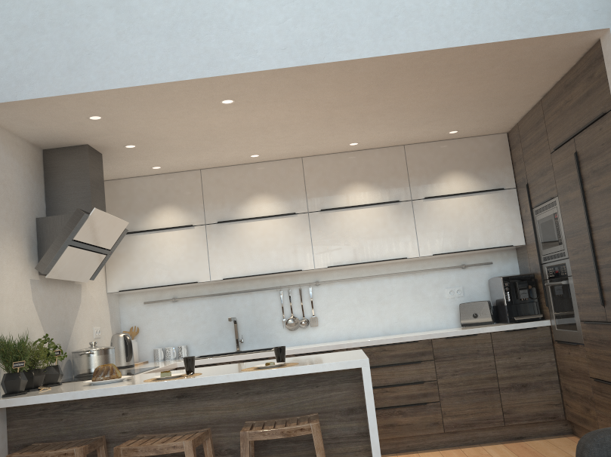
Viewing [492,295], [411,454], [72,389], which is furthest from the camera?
[492,295]

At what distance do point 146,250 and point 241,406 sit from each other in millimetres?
2353

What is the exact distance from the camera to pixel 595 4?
3.51 meters

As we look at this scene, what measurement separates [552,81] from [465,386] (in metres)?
2.31

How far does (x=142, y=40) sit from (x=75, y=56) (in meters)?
0.37

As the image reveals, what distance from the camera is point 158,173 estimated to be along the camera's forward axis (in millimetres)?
5621

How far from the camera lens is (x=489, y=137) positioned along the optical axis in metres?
5.56

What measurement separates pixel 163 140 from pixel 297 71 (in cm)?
143

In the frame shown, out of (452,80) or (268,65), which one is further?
(452,80)

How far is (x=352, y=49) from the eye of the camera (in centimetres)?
354

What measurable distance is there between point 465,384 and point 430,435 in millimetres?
464

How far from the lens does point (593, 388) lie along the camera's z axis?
14.4 feet

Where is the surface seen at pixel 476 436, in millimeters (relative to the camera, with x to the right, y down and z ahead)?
(1281, 1553, 5055)

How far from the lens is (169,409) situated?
356 cm

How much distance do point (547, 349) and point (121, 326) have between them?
3.49 metres

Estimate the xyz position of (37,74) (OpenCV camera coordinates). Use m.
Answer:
(-1.45, -0.83, 3.59)

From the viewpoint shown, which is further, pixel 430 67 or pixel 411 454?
pixel 411 454

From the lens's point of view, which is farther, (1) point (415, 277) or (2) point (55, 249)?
(1) point (415, 277)

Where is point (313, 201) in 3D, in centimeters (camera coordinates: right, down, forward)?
(7, -22, 555)

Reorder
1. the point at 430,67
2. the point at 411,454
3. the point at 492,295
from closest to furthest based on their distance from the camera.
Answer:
the point at 430,67 → the point at 411,454 → the point at 492,295

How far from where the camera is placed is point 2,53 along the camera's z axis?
3.61 m

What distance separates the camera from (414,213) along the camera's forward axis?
550 cm

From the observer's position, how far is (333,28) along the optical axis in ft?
11.7
